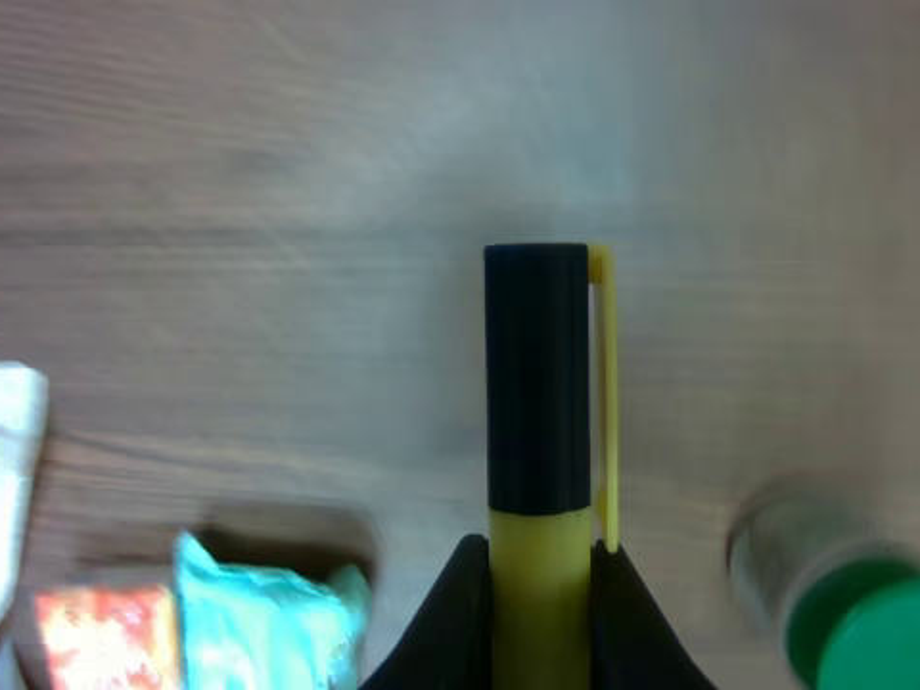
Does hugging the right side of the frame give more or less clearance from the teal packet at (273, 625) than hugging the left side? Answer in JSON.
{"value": "more"}
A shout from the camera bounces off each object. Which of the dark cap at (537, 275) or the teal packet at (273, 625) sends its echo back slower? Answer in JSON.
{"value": "the teal packet"}
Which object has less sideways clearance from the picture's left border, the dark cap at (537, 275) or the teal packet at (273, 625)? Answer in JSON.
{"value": "the teal packet"}
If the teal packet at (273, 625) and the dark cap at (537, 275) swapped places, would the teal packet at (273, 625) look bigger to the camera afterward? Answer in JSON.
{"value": "yes"}
